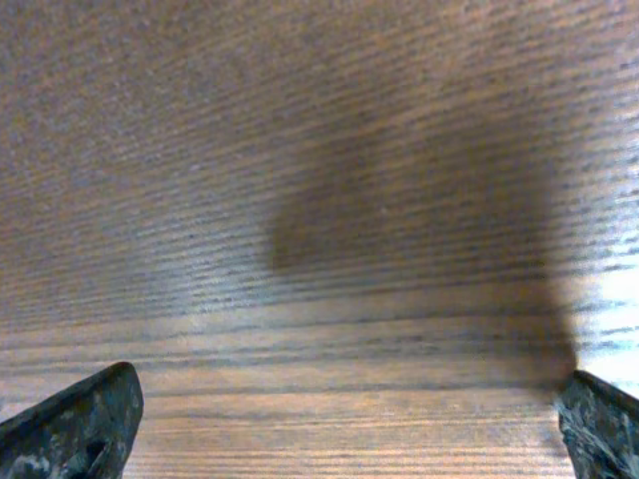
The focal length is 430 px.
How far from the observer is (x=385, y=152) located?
91 mm

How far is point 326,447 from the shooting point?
12.7cm

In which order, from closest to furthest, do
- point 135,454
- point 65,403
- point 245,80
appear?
point 65,403 → point 245,80 → point 135,454

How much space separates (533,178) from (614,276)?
2.6 centimetres

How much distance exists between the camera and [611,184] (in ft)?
0.26

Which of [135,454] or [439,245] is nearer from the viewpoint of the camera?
[439,245]

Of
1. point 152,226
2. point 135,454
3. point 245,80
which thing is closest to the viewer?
point 245,80

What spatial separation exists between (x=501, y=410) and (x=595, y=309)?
35 millimetres

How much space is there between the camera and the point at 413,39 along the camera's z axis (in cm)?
8.2

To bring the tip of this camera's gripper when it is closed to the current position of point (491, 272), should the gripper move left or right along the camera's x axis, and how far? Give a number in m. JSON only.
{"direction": "right", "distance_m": 0.030}

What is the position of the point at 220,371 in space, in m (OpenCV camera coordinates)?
(-0.029, 0.039, 0.131)

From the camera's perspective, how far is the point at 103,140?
116mm

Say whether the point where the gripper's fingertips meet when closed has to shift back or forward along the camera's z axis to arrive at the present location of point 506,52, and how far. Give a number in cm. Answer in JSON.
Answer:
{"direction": "back", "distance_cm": 1.8}

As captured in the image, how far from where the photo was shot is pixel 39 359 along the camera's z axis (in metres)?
0.16

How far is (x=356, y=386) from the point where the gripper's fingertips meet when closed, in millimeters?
22

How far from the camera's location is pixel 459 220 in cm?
9.1

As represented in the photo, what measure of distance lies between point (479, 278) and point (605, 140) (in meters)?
0.04

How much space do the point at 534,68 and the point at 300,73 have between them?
0.05m

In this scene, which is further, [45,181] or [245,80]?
[45,181]

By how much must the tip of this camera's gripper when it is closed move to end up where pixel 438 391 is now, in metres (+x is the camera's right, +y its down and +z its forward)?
(0.023, 0.004, 0.013)

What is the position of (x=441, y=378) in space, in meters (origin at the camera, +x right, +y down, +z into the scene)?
(0.031, 0.035, 0.106)

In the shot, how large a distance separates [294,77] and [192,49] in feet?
0.08

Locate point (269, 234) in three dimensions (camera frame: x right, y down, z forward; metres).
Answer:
(-0.012, -0.001, 0.109)

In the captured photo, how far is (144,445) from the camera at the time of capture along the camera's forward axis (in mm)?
157

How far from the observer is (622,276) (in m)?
0.08

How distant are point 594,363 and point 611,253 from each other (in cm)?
2.6

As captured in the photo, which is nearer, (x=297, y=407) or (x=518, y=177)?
(x=518, y=177)
